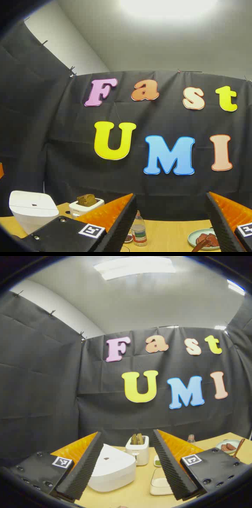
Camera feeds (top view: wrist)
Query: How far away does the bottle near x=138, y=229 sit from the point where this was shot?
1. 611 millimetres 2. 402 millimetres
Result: 2
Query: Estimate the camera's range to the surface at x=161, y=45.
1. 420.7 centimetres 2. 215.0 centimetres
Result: 2
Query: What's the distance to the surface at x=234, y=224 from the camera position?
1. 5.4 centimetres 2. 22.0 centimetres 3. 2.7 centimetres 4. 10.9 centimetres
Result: 1
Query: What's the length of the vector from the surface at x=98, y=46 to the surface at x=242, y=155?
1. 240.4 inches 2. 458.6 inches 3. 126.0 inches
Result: 3
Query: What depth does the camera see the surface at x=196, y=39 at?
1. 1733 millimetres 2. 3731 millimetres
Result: 1
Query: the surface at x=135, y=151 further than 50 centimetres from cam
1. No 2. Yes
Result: 2
